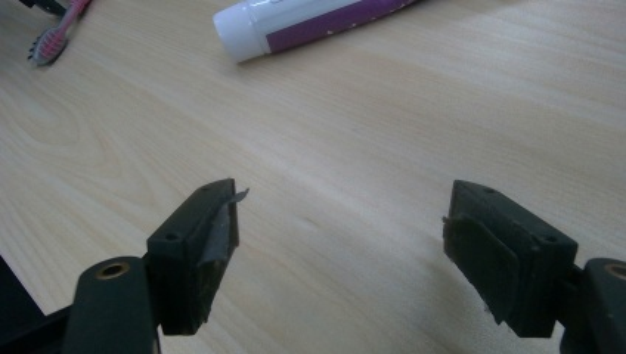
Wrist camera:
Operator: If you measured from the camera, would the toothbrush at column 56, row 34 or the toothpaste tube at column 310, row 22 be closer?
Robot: toothpaste tube
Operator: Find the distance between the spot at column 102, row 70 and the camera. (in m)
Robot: 0.213
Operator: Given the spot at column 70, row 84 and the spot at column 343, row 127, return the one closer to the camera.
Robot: spot at column 343, row 127
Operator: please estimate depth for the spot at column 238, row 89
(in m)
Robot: 0.180
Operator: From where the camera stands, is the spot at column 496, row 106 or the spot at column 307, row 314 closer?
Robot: spot at column 307, row 314
